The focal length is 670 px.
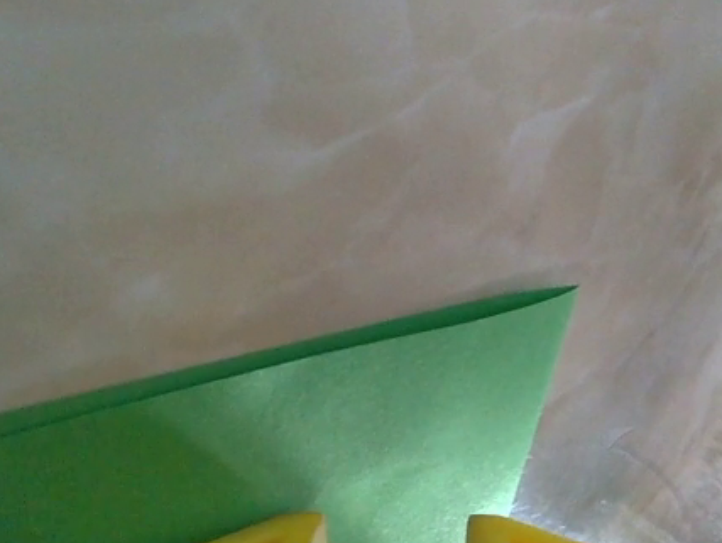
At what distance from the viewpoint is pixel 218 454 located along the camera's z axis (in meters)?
0.077

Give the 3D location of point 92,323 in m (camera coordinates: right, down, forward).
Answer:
(-0.025, 0.005, 0.062)

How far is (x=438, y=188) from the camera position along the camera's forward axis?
3.45 inches

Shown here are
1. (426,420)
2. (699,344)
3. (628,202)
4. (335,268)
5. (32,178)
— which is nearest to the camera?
(32,178)

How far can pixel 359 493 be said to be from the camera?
0.327ft

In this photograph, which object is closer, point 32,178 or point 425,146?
point 32,178

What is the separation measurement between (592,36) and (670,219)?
0.060 meters

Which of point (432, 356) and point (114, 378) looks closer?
point (114, 378)

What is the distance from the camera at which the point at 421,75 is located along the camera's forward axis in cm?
7.9

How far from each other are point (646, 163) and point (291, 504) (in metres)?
0.090

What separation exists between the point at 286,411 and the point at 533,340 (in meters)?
0.054

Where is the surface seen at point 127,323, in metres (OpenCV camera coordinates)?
(-0.022, 0.005, 0.065)

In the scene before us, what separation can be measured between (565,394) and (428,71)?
86 mm

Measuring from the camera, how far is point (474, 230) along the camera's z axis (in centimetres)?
9.6

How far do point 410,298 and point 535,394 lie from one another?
48mm

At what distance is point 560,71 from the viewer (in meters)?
0.097

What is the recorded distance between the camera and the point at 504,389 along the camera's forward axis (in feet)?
0.386

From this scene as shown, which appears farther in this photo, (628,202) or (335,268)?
(628,202)

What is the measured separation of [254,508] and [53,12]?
0.200 feet

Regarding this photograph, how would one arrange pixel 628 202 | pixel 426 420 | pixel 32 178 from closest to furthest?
pixel 32 178
pixel 426 420
pixel 628 202

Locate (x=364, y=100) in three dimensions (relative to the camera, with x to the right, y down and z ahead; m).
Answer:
(0.000, -0.019, 0.074)

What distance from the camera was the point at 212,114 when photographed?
0.063 metres

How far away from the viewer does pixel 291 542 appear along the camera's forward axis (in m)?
0.080
